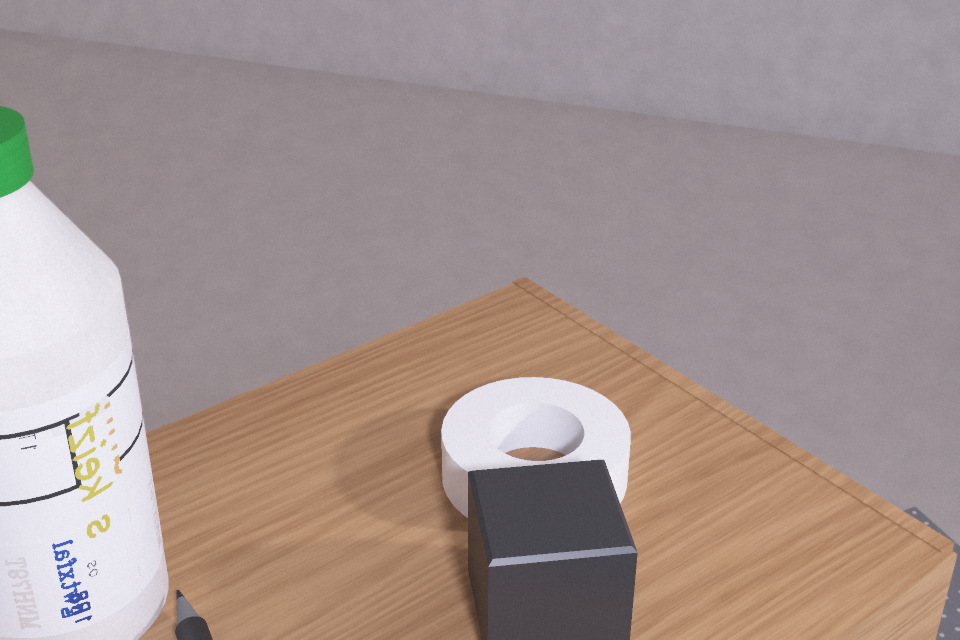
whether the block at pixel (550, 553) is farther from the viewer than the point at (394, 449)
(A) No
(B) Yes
(A) No
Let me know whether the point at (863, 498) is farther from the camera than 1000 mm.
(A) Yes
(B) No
(B) No
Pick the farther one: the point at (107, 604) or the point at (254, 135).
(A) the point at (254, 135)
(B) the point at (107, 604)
(A) the point at (254, 135)
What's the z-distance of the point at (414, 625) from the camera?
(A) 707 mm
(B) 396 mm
(B) 396 mm
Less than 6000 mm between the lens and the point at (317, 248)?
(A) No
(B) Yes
(B) Yes
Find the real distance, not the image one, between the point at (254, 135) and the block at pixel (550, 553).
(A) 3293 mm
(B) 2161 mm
(A) 3293 mm
